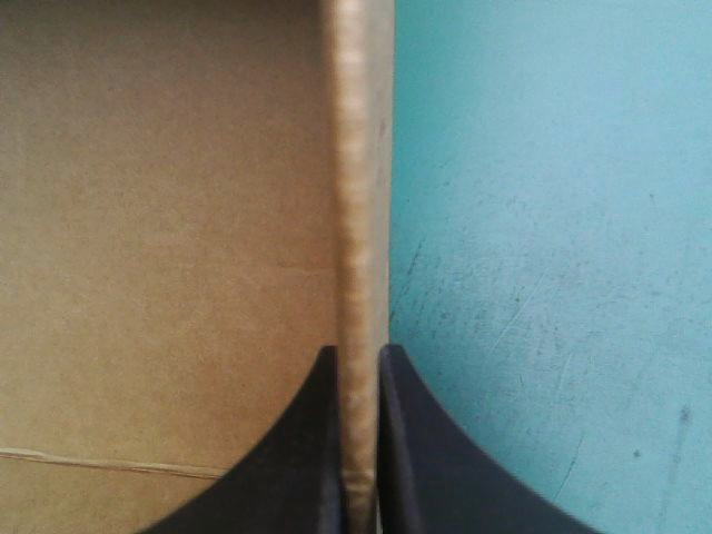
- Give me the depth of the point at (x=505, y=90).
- Approximately 17.6 in.
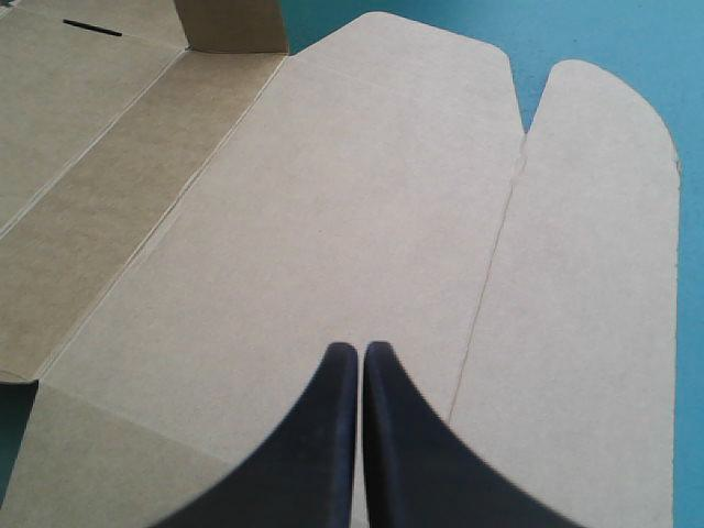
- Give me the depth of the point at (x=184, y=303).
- Approximately 11.6 in.
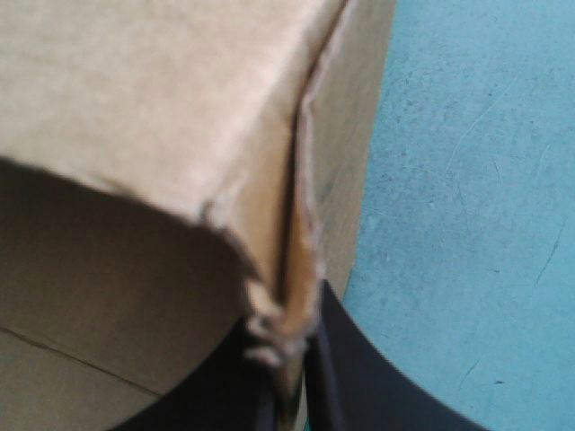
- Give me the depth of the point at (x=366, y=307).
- Approximately 9.3 in.
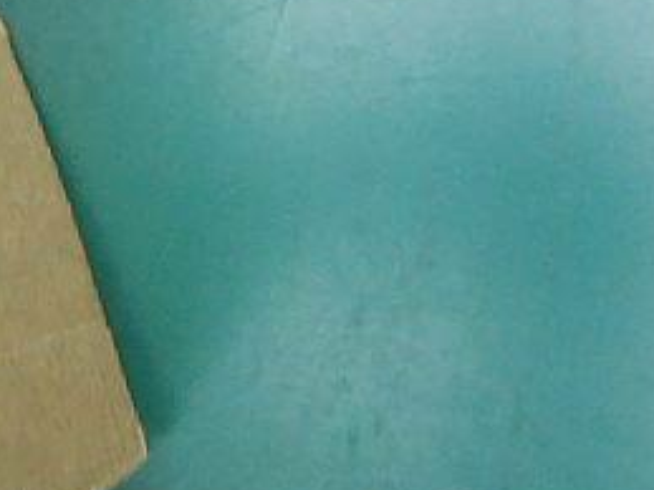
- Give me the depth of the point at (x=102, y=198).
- Approximately 10.5 in.
